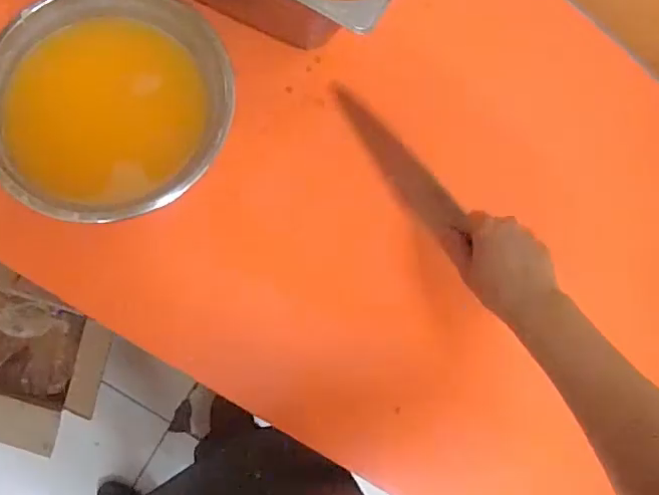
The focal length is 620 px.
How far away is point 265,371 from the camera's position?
1.993ft

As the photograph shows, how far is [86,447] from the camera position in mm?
1291

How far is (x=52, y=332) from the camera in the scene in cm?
117.2

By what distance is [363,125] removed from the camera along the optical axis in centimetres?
66.0

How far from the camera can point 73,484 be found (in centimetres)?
127.4

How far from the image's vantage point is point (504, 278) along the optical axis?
1.765 ft
